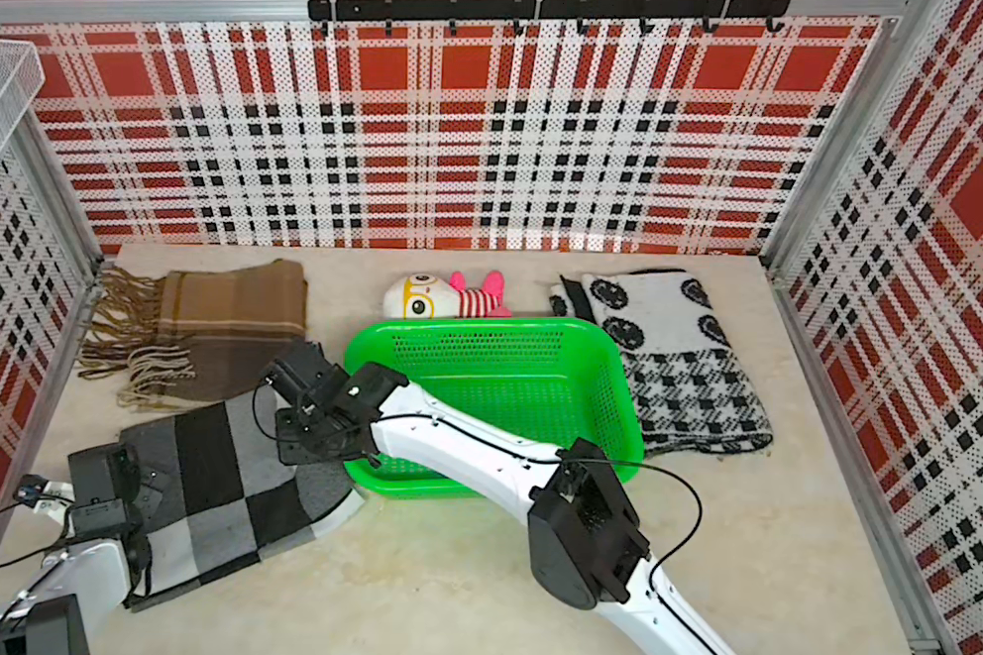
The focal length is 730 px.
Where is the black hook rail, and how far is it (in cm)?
(512, 10), 90.3 cm
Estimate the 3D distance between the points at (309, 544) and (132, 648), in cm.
23.3
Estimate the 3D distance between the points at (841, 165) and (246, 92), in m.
0.888
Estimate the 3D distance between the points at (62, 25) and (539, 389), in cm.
81.8
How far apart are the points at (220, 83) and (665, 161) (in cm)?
68.9
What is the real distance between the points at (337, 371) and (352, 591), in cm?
29.7
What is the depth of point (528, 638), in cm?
84.8
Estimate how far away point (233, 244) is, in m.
1.272
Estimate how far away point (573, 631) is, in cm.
85.2
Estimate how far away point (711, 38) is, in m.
0.986
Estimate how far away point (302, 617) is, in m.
0.866
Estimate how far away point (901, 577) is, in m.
0.915
